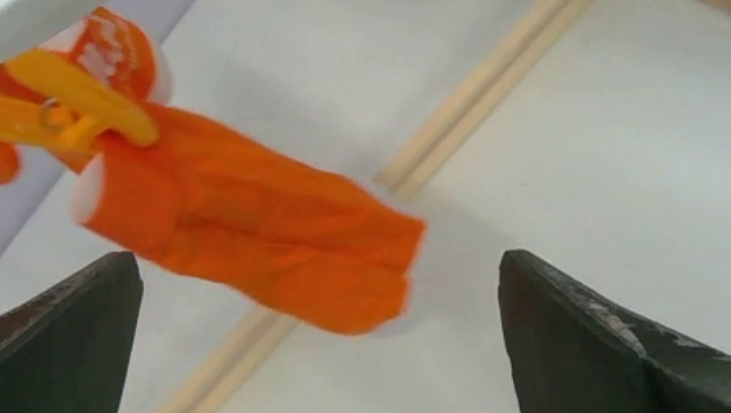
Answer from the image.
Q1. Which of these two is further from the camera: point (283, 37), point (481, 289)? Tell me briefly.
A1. Point (283, 37), I'd say.

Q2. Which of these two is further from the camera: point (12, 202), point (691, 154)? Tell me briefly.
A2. Point (12, 202), I'd say.

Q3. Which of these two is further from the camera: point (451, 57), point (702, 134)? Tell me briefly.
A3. Point (451, 57), I'd say.

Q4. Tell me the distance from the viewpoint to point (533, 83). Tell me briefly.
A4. 21.4 inches.

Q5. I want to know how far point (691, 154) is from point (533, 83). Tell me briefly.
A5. Around 4.9 inches, point to point.

